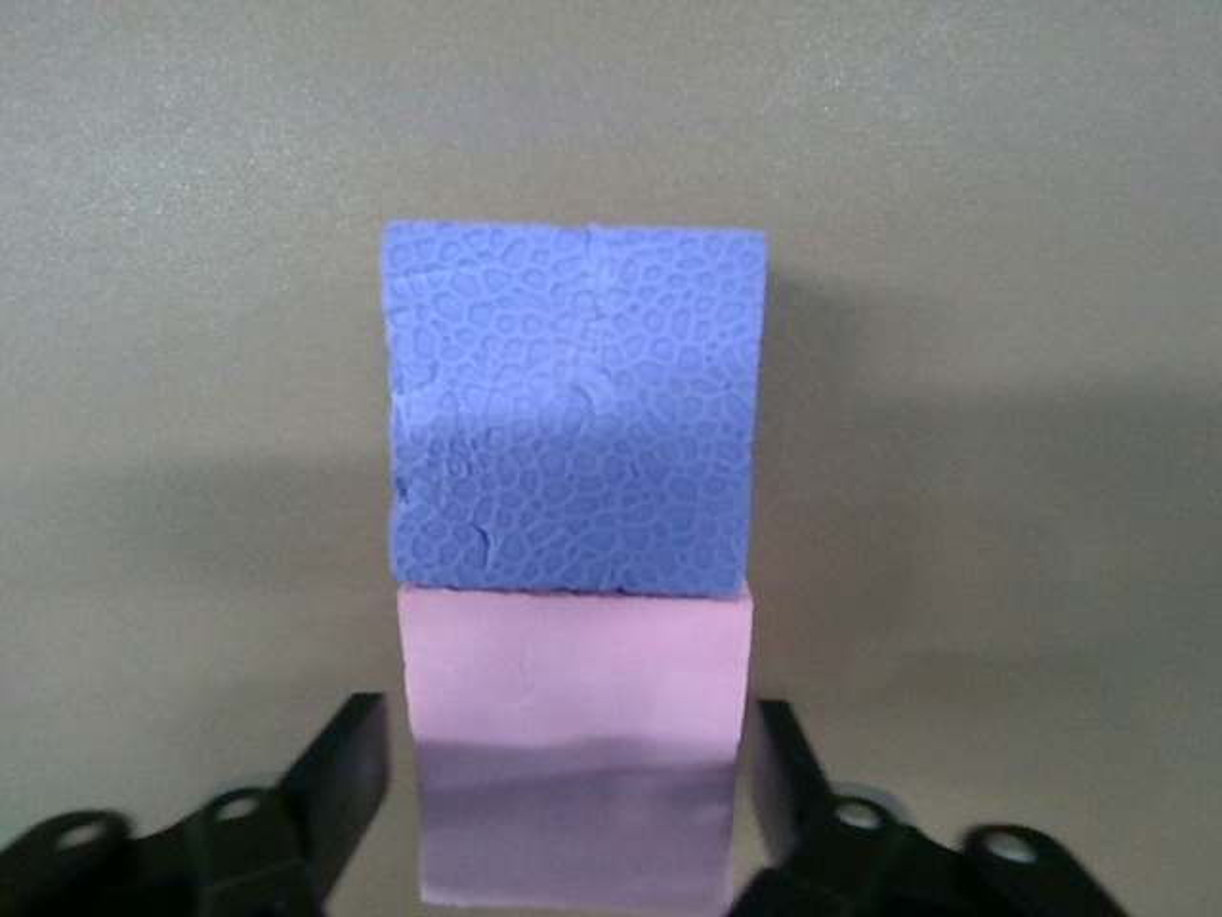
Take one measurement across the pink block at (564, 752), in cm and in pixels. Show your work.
Actual size ≈ 5.6 cm
Endpoints: (416, 750), (735, 755)
Size in pixels = √((735 − 416)² + (755 − 750)²) = 319 px
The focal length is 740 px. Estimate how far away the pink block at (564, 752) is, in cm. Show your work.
Distance = focal length × actual size / size in pixels = 740 × 5.6 / 319 = 13.0 cm
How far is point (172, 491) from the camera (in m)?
0.18
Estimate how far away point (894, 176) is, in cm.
15.9
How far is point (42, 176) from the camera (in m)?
0.17
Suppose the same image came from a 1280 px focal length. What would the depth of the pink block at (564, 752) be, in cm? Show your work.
Distance = focal length × actual size / size in pixels = 1280 × 5.6 / 319 = 22.5 cm
